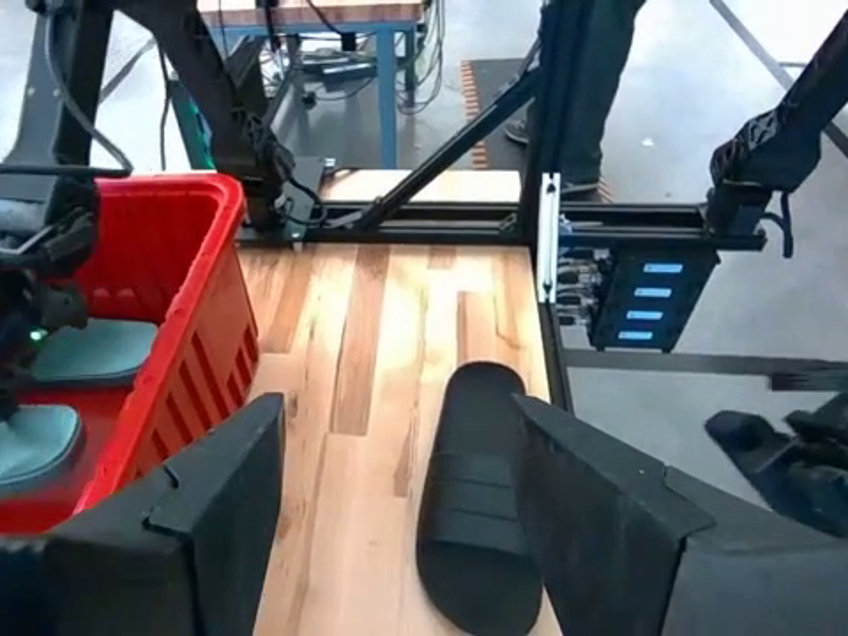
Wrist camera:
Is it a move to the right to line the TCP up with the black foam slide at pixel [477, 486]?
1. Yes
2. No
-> 1
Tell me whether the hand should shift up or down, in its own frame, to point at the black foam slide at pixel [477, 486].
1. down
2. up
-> 1
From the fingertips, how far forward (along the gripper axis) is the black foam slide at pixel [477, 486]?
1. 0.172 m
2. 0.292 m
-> 2
